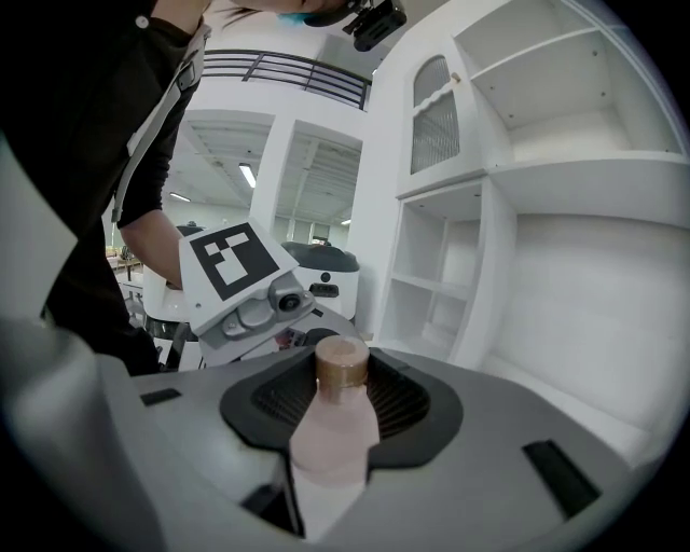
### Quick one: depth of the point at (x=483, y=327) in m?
0.31 meters

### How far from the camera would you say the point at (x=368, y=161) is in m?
1.37 meters

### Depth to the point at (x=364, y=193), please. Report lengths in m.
1.37 meters

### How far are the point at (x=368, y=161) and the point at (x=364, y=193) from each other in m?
0.36 meters

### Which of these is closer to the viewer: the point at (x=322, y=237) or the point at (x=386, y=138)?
The point at (x=386, y=138)

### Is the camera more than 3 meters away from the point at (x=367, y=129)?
No

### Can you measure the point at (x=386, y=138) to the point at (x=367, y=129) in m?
0.65 meters

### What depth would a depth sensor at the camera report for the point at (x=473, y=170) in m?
0.25 meters

